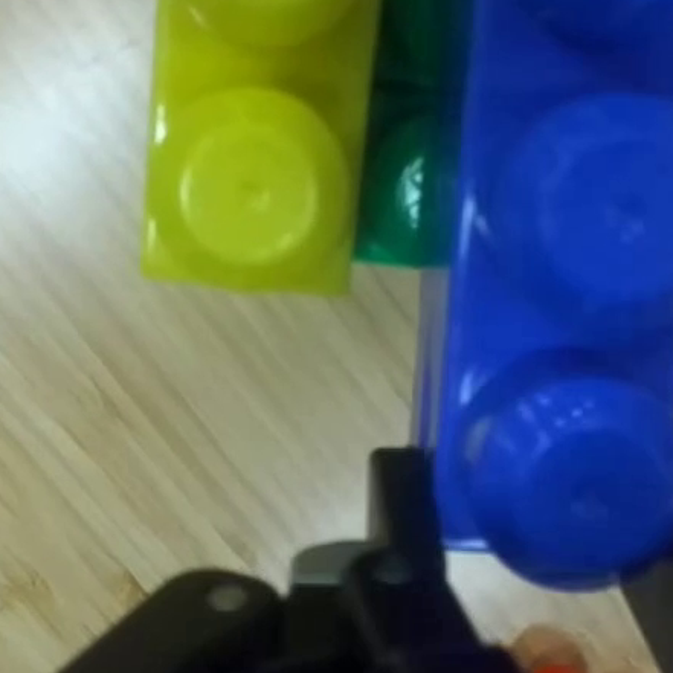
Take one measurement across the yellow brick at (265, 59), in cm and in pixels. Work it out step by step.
Real size ≈ 2.9 cm
Endpoints: (156, 51), (371, 67)
Size in pixels = sqrt((371 - 156)^2 + (67 - 51)^2) = 216 px
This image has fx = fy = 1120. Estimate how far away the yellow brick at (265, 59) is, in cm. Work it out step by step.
Distance = focal length * real size / size in pixels = 1120 * 2.9 / 216 = 15.0 cm
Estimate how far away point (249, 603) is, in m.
0.118
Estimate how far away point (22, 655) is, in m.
0.369
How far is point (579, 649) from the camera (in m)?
0.378
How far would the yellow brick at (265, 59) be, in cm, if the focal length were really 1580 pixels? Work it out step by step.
Distance = focal length * real size / size in pixels = 1580 * 2.9 / 216 = 21.2 cm
